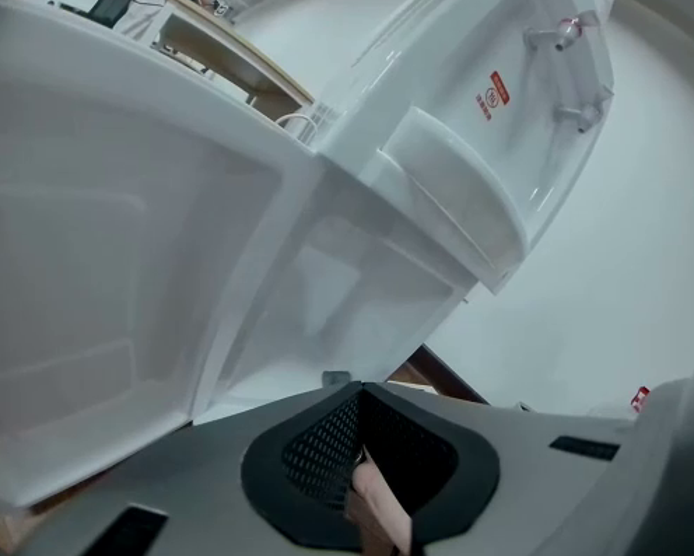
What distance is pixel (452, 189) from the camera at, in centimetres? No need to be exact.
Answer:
about 12 centimetres
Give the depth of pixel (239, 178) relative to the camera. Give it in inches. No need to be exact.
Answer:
about 4 inches
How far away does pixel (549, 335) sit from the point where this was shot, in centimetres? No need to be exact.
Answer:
about 54 centimetres
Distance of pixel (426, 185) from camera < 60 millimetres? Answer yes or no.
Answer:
no
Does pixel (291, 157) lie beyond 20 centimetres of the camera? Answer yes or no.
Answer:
no
